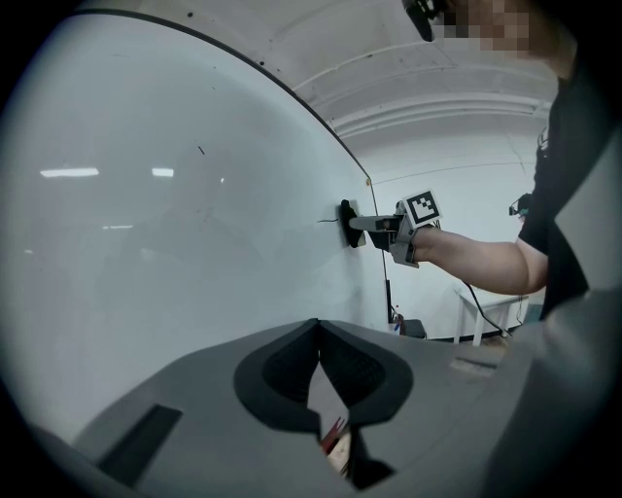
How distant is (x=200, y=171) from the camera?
0.112 metres

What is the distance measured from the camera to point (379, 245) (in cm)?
35.4

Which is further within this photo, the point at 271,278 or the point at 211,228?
the point at 271,278

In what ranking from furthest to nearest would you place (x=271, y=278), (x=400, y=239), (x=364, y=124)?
1. (x=364, y=124)
2. (x=400, y=239)
3. (x=271, y=278)

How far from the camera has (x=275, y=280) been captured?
6.78 inches

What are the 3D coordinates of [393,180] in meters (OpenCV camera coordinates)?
(1.056, -0.891, 1.706)

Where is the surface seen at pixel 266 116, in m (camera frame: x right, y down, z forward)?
(-0.077, -0.218, 0.189)

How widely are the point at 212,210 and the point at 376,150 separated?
238.8 centimetres

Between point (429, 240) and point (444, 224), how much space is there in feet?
5.885

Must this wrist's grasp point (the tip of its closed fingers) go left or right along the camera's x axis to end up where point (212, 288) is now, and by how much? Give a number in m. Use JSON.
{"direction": "left", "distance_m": 0.097}

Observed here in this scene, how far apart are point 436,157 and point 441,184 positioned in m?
0.394

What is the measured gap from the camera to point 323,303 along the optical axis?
0.807ft

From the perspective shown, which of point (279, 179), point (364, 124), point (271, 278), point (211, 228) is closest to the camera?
point (211, 228)

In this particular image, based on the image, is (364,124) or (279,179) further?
(364,124)

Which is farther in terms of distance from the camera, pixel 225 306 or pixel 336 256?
pixel 336 256

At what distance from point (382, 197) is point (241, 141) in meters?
1.985

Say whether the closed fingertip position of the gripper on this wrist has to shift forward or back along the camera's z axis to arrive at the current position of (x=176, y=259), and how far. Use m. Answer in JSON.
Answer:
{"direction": "back", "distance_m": 0.018}

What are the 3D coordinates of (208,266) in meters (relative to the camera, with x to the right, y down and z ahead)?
(-0.093, 0.016, 0.113)

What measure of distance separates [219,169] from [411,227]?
0.311 meters

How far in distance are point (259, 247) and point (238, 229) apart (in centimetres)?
3.2

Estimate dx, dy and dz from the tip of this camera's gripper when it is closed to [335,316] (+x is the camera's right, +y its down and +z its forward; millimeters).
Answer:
(37, 85, 166)

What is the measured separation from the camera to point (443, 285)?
4.540ft

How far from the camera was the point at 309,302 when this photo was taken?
0.217 metres

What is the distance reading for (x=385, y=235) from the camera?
32.8 cm

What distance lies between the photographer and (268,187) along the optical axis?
0.182 metres

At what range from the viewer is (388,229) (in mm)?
284

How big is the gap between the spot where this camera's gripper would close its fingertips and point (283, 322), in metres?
0.087
